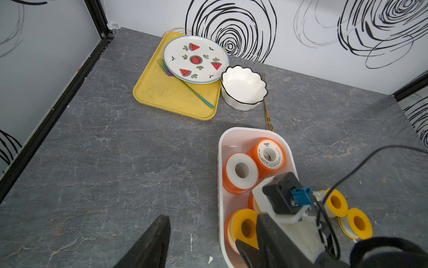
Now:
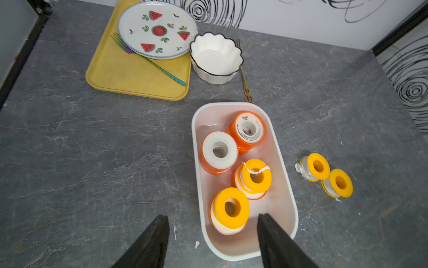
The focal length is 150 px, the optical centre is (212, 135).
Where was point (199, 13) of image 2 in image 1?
[230, 47]
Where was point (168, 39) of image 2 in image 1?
[202, 67]
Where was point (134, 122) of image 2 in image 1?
[166, 134]
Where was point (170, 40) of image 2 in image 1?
[204, 69]
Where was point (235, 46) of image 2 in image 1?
[261, 79]
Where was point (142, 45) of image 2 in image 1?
[180, 70]
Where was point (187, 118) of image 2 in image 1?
[212, 137]
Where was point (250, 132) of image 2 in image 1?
[270, 159]
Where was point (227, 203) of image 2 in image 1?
[243, 223]
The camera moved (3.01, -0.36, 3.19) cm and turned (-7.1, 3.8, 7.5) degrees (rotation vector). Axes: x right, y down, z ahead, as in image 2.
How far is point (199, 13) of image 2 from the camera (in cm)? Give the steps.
Same point in image 1: (230, 47)
Lens distortion: small, but non-square pixels can throw off triangulation
Depth by eye ≈ 48.6 cm
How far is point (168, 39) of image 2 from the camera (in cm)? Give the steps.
Same point in image 1: (202, 67)
Lens distortion: small, but non-square pixels can throw off triangulation
Depth by eye ≈ 40.9 cm
